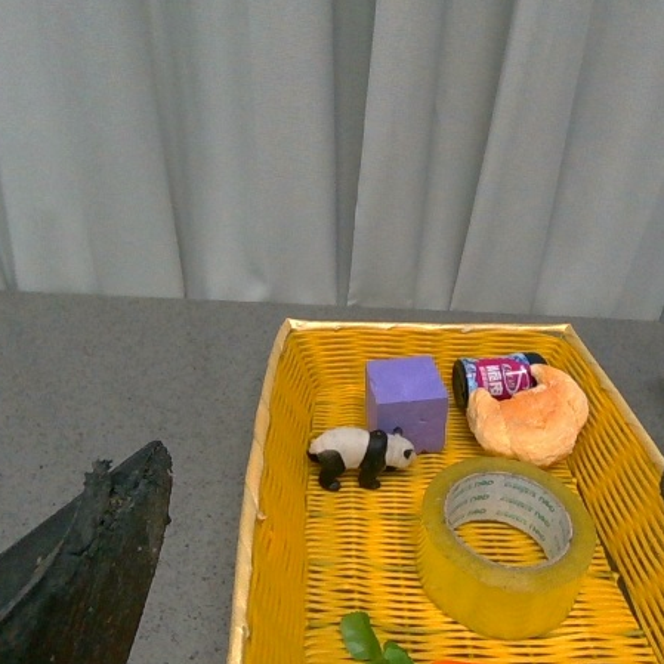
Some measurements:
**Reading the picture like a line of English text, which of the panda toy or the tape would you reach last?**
The tape

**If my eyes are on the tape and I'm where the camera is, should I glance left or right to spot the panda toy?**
Left

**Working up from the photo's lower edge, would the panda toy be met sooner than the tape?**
No

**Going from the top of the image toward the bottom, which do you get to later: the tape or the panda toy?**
The tape

